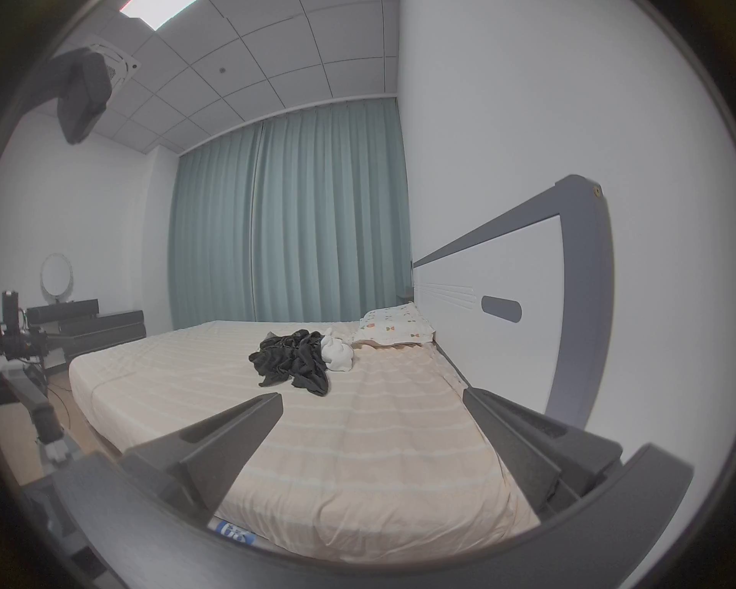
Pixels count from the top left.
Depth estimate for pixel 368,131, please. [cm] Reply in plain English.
Seen from the camera, pixel 368,131 lies at a depth of 182.6 cm.

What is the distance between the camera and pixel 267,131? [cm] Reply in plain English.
Pixel 267,131 appears at a camera distance of 189.7 cm.

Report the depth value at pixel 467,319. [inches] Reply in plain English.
Pixel 467,319 sits 21.6 in from the camera.

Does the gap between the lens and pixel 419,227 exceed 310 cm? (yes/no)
no

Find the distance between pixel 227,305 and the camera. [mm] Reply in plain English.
Looking through the camera, pixel 227,305 is about 2093 mm away.

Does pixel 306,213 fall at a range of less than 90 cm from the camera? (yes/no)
no

